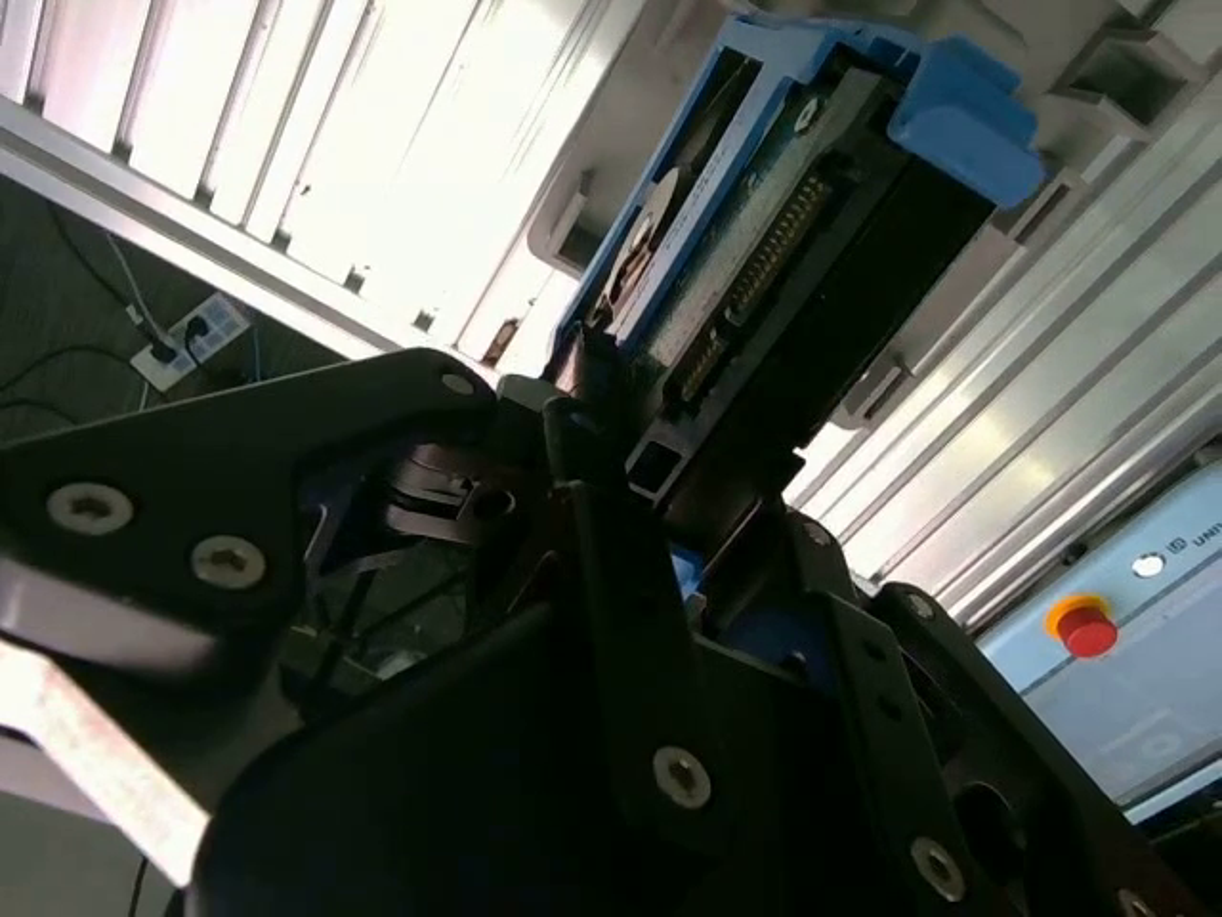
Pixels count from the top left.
How broad is the red button? Tell me briefly.

About 2.9 cm.

Nearer to camera: the red button, or the power strip? Tell me briefly.

I'd say the red button.

